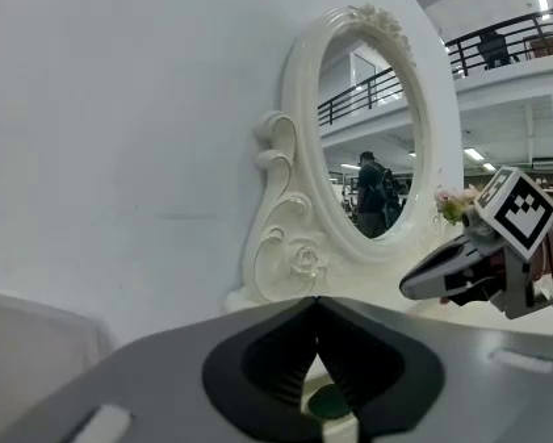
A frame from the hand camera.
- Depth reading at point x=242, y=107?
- Roughly 30.7 centimetres
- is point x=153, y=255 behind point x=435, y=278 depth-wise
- Yes
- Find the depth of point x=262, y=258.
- Roughly 30.5 centimetres
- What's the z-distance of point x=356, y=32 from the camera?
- Roughly 34.6 centimetres
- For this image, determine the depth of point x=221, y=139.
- Roughly 30.4 centimetres
